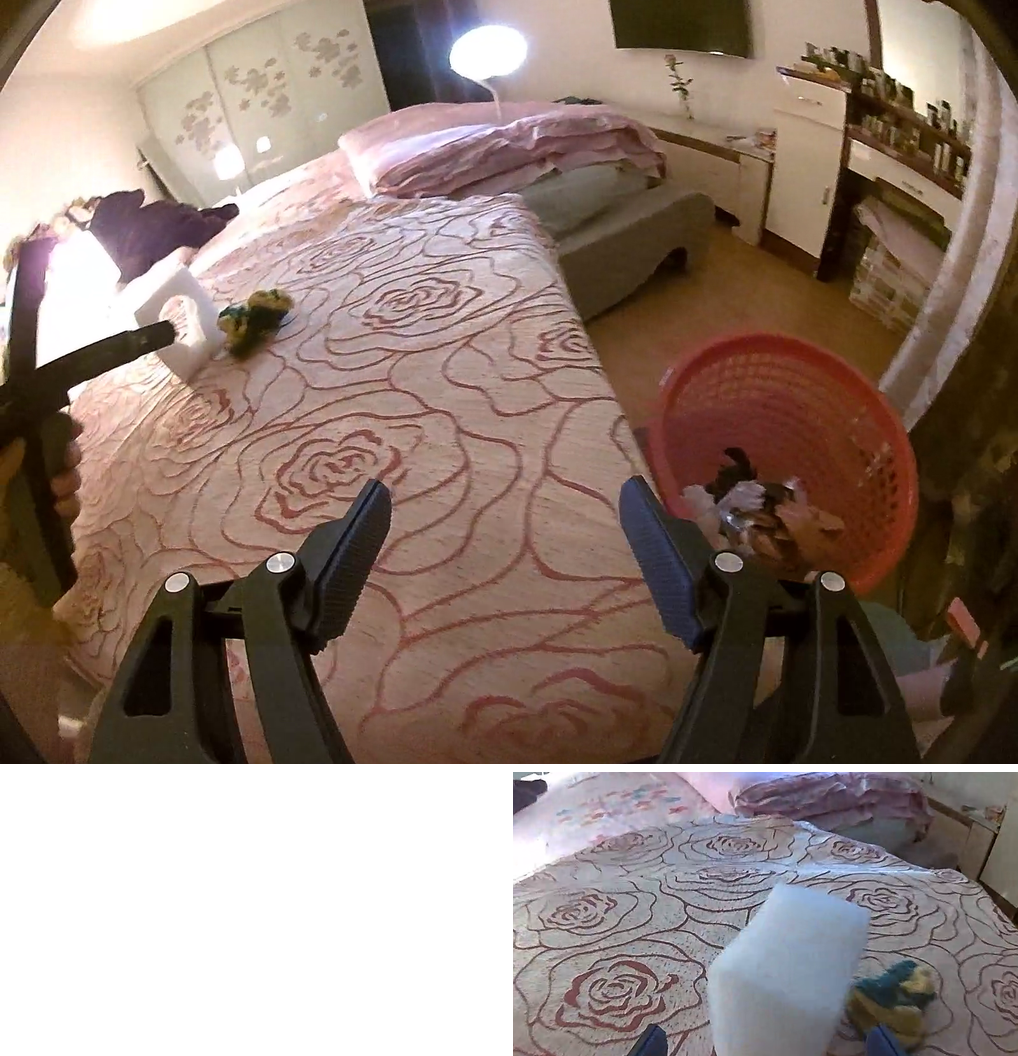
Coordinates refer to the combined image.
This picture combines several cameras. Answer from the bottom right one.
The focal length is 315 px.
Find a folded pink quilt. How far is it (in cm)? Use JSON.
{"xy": [815, 785], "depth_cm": 75.6}
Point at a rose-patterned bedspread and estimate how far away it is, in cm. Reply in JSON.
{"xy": [602, 998], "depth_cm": 17.3}
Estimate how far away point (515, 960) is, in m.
0.18
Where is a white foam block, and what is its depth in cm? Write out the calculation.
Position in the image: (789, 982)
Opposite edges: (710, 967), (843, 1011)
Size in pixels = √((843 - 710)² + (1011 - 967)²) = 140 px
Actual size ≈ 4.4 cm
Depth = focal length · actual size / size in pixels = 315 · 4.4 / 140 = 9.9 cm
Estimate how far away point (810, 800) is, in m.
0.76
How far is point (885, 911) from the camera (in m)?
0.26
